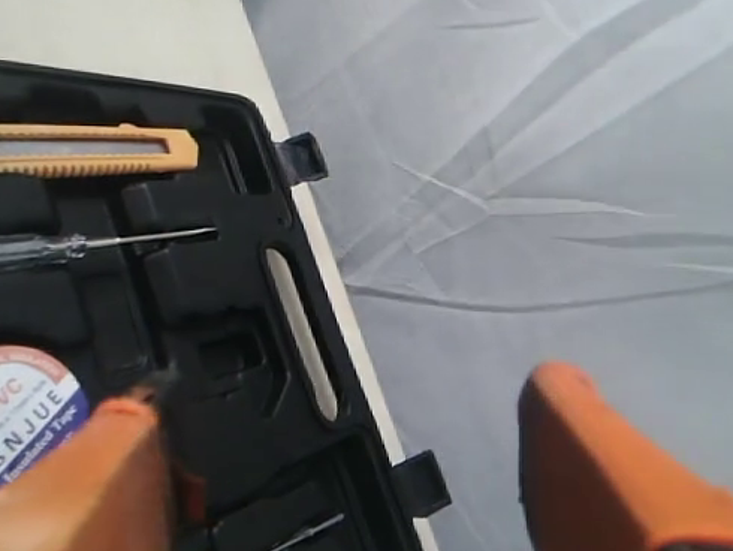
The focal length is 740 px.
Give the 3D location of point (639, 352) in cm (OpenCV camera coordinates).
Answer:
(15.8, 4.4, 43.4)

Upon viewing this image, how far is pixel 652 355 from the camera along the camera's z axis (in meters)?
0.429

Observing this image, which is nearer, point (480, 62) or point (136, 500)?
point (136, 500)

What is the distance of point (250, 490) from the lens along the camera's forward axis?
304 millimetres

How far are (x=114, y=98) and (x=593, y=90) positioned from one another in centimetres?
27.8

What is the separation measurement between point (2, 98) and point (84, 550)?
0.838ft

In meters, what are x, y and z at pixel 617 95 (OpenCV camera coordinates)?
(0.149, -0.107, 0.434)

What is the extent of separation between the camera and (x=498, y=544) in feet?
1.595

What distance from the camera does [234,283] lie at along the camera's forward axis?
338 mm

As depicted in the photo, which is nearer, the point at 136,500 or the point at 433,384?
the point at 136,500

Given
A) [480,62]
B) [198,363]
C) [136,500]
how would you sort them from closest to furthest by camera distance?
1. [136,500]
2. [198,363]
3. [480,62]

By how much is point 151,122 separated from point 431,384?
27.3cm

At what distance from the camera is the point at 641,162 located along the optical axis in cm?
42.9

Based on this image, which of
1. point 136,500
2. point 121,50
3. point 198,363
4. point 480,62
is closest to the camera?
point 136,500

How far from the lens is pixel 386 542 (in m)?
0.361

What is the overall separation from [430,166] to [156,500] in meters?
0.439

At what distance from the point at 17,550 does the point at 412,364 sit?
1.532 ft

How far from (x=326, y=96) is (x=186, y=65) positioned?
18.0 centimetres

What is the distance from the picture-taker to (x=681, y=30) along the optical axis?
40.7 centimetres

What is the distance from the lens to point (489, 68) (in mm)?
488

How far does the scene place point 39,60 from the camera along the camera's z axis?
0.342 metres

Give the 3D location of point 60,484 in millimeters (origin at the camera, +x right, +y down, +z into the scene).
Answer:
(-33, 23, 83)
